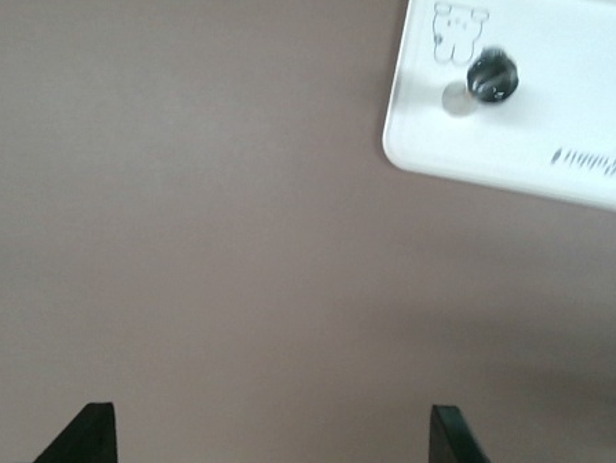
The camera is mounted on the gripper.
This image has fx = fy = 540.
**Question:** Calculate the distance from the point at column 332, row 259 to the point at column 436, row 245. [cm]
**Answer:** 11.8 centimetres

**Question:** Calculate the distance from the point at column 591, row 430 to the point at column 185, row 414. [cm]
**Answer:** 48.2 centimetres

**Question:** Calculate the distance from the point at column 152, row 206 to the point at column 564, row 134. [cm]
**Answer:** 47.0 centimetres

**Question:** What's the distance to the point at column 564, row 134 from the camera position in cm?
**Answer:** 58.9 centimetres

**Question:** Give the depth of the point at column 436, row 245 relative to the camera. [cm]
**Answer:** 60.8 centimetres

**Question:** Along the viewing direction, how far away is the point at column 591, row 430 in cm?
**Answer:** 62.2 centimetres

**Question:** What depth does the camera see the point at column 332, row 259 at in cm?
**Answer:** 61.4 centimetres

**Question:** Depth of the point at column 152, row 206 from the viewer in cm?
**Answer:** 61.5 centimetres

